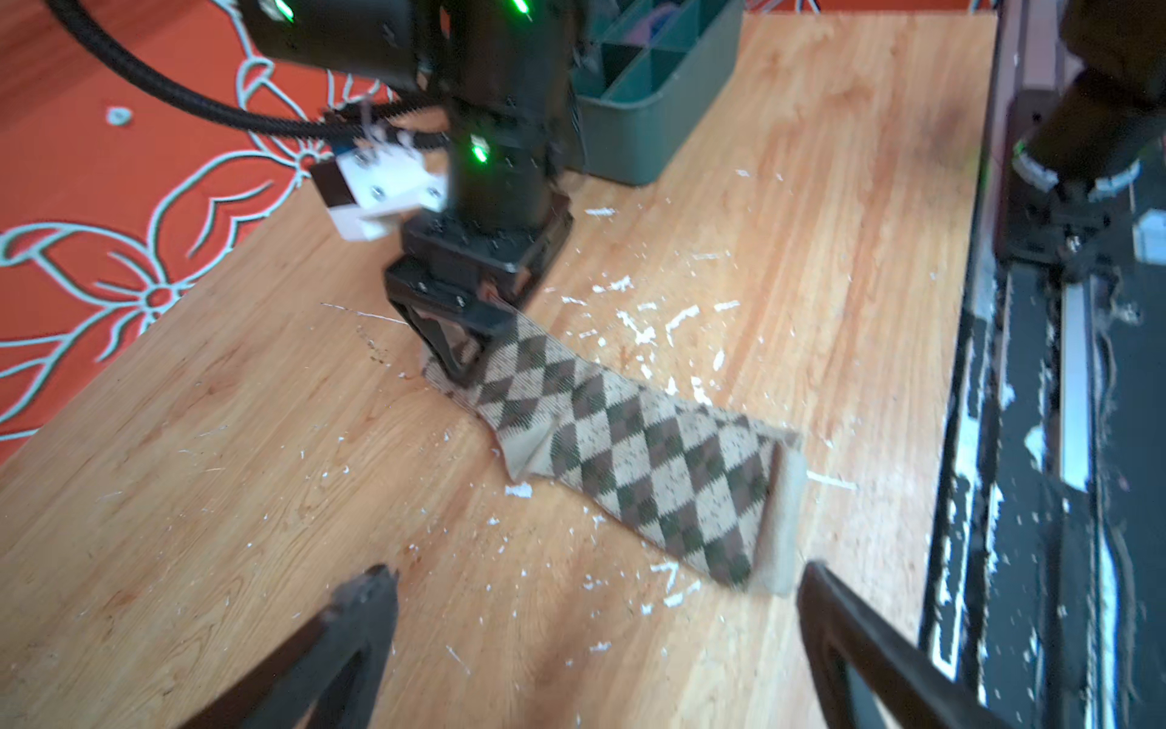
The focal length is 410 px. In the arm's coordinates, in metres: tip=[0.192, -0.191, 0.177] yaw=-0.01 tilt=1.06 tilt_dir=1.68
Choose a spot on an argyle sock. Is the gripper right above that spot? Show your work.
Argyle sock: at (694, 472)
Going straight down, the gripper lands at: (650, 618)
Error right in the image: about 0.035 m
Error up in the image: about 0.072 m
Image right, in the arm's axes = (cos(yaw), sin(yaw)) = (cos(-0.01), sin(-0.01)) = (1.000, -0.010)
Image up, in the arm's axes = (-sin(yaw), cos(yaw)) = (0.010, 1.000)
Move = error right * image right + error up * image up = 0.035 * (1.000, -0.010) + 0.072 * (0.010, 1.000) = (0.036, 0.072) m
Goal = tip + move = (0.192, -0.191) + (0.036, 0.072) = (0.228, -0.119) m
Length of the move = sqrt(0.036^2 + 0.072^2) = 0.080 m
Lined up (within 0.02 m)? 0.080 >= 0.02, so no
